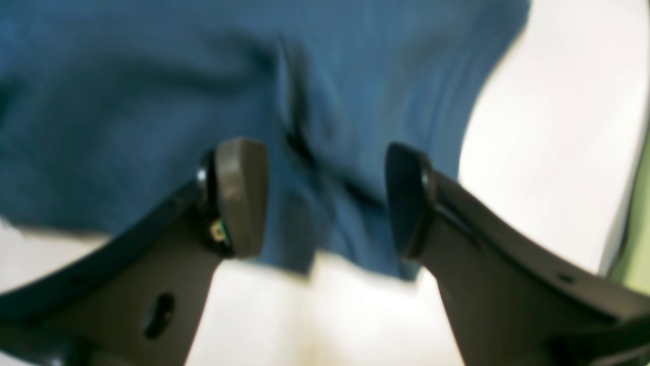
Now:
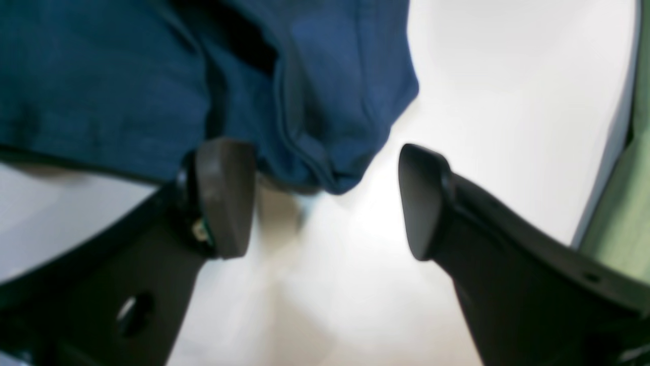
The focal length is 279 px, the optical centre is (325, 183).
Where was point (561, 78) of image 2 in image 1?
[548, 208]
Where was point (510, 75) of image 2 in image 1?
[507, 207]
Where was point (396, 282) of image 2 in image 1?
out of view
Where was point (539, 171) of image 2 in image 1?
hidden
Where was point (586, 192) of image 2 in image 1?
hidden
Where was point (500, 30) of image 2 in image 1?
[499, 175]
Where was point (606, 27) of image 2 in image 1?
[582, 170]
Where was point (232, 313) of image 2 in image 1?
out of view
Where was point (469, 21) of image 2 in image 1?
[475, 170]
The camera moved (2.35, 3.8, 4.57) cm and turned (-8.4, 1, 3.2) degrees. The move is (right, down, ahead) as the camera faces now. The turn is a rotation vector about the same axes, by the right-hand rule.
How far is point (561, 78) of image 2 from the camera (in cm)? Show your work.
Same point in image 1: (548, 208)
Lens distortion: small
Corrected for the turn = (548, 208) rotated by (8.4, -1, -3.2) degrees = (540, 155)
Shift in y = 155 - 78 = 77 px
Pixels from centre = 155 - 183 = -28 px
Depth = (focal length * move down - pixels from centre * move ahead) / shift = (279 * 3.8 - (-28) * 4.57) / 77 = (1060.2 - (-127.96)) / 77 = 1188.16 / 77 = 15.4 cm
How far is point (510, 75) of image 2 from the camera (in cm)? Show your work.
Same point in image 1: (507, 207)
Lens distortion: small
Corrected for the turn = (507, 207) rotated by (8.4, -1, -3.2) degrees = (500, 156)
Shift in y = 156 - 75 = 81 px
Pixels from centre = 156 - 183 = -27 px
Depth = (focal length * move down - pixels from centre * move ahead) / shift = (279 * 3.8 - (-27) * 4.57) / 81 = (1060.2 - (-123.39)) / 81 = 1183.59 / 81 = 14.6 cm
